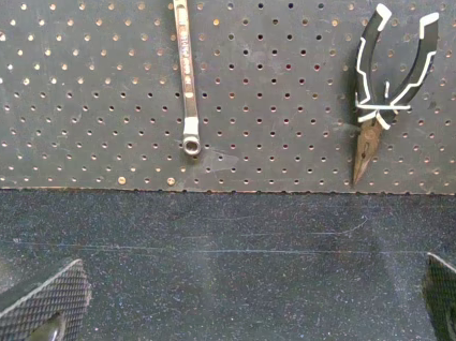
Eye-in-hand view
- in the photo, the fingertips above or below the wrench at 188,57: below
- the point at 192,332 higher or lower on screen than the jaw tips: lower
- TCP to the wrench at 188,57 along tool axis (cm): 23.6
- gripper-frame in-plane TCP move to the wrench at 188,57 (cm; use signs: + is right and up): [-6.7, 1.0]
